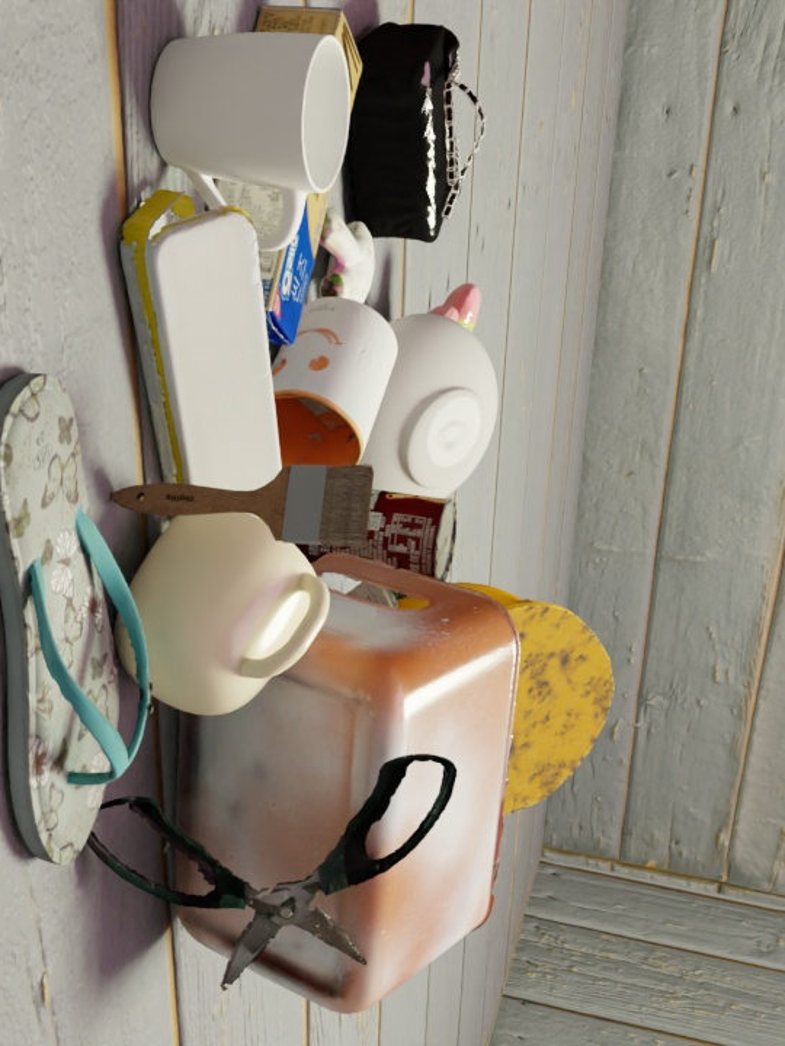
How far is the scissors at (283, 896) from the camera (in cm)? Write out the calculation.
Edge pixels: (87, 845), (453, 792)
Physical size across the view: about 21.4 cm
Size in the image = sqrt((453 - 87)^2 + (845 - 792)^2) = 370 px
Focal length: about 1330 px
Depth = focal length * physical size / size in the image = 1330 * 21.4 / 370 = 76.9 cm
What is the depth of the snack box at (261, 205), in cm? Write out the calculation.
Edge pixels: (336, 8), (270, 343)
Physical size across the view: about 21.0 cm
Size in the image = sqrt((336 - 270)^2 + (343 - 8)^2) = 341 px
Depth = focal length * physical size / size in the image = 1330 * 21.0 / 341 = 81.9 cm
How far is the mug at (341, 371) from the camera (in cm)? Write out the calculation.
Edge pixels: (353, 300), (297, 465)
Physical size across the view: about 12.3 cm
Size in the image = sqrt((353 - 297)^2 + (465 - 300)^2) = 174 px
Depth = focal length * physical size / size in the image = 1330 * 12.3 / 174 = 94.0 cm
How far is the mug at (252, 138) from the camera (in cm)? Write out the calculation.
Edge pixels: (261, 33), (261, 251)
Physical size across the view: about 11.9 cm
Size in the image = 251 - 33 = 218 px
Depth = focal length * physical size / size in the image = 1330 * 11.9 / 218 = 72.6 cm
